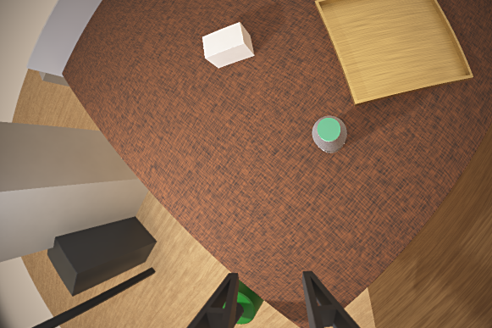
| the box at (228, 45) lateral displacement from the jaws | 7.3 centimeters left |
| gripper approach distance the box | 36.8 centimeters |
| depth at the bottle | 30.3 centimeters |
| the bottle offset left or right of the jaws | 7.8 centimeters right |
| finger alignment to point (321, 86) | 9.9 centimeters right, 11.3 centimeters up |
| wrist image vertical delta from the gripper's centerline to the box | 19.2 centimeters up |
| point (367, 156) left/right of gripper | right |
